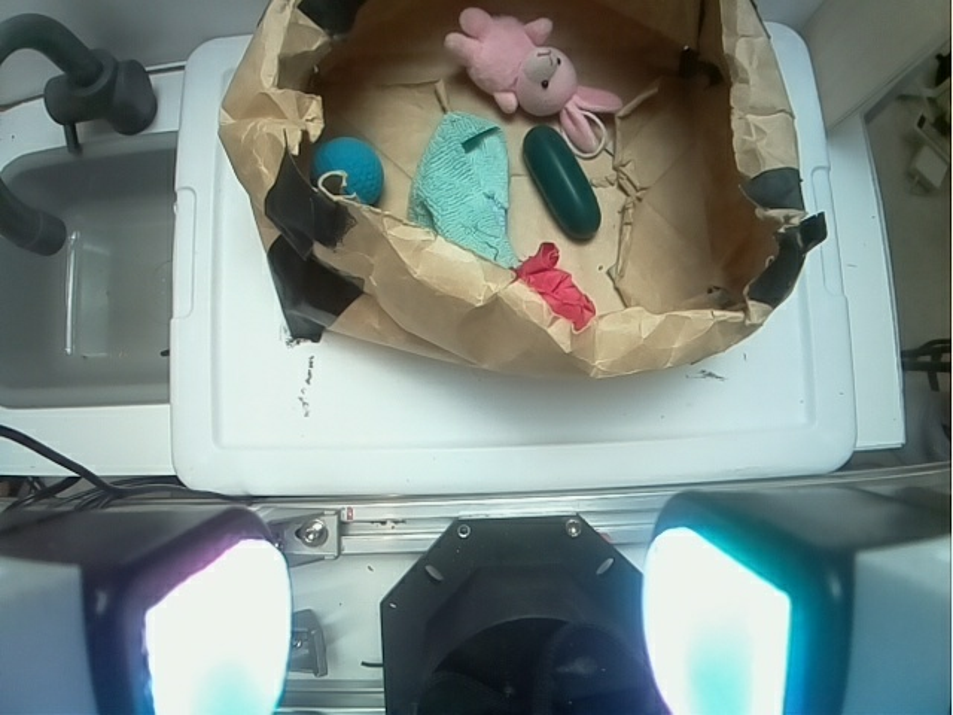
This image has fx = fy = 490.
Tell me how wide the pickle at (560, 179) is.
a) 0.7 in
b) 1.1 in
b
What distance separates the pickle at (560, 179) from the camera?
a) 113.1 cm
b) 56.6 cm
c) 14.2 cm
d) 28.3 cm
d
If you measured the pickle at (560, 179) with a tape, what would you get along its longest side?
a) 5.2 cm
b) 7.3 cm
b
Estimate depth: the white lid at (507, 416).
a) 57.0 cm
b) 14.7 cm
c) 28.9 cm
c
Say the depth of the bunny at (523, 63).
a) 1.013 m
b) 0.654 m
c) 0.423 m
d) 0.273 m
d
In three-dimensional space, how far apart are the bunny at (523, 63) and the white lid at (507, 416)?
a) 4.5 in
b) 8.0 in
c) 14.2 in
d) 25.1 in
b
